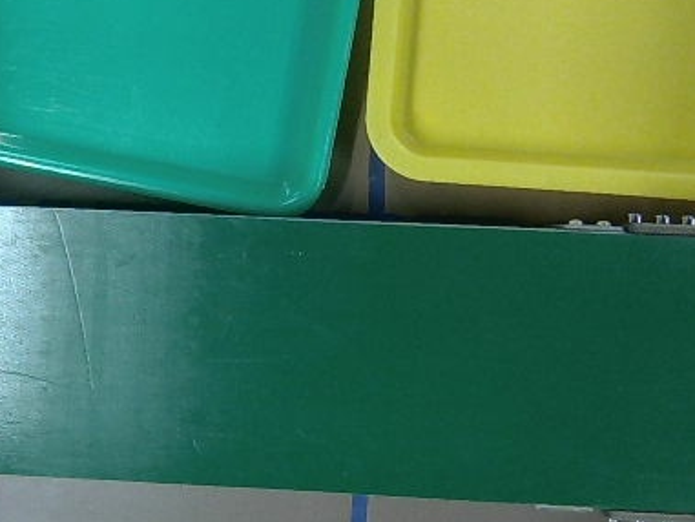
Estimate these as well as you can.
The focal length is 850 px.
### Depth reading at the surface at <137, 418>? Answer in cm.
45.6 cm.

### What's the camera's distance to the surface at <201, 406>? Answer in cm.
45.7 cm.

### For this photo, is the surface at <329, 183> or the surface at <250, 238> closer to the camera?
The surface at <250, 238>.

### Say the depth of the surface at <400, 46>. Answer in cm.
50.2 cm.

### Estimate the camera's range to the surface at <489, 387>. Answer in cm.
46.1 cm.

